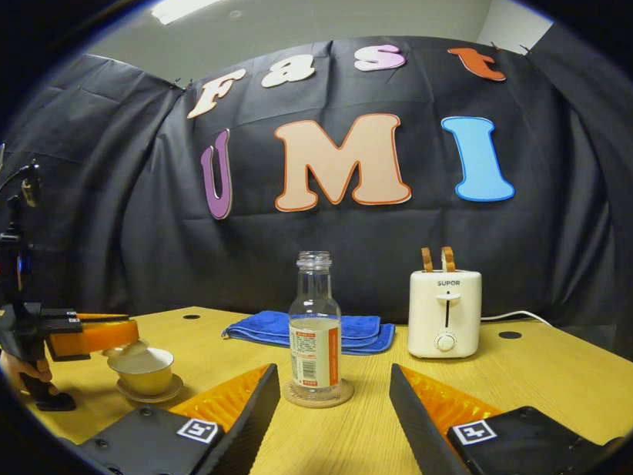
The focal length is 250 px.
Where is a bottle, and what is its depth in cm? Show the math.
Pixel: (315, 312)
Edges: (289, 325), (339, 325)
Size in pixels = 339 - 289 = 50 px
Actual size ≈ 5.5 cm
Distance from the camera = focal length * actual size / size in pixels = 250 * 5.5 / 50 = 27.5 cm
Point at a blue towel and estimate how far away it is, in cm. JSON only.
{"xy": [264, 328], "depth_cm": 52.0}
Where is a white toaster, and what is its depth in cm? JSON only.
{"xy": [445, 292], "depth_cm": 35.4}
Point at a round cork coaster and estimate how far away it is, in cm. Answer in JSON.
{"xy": [343, 392], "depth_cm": 27.2}
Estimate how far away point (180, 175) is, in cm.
79.7
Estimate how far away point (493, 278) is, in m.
0.53
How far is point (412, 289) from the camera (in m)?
0.40
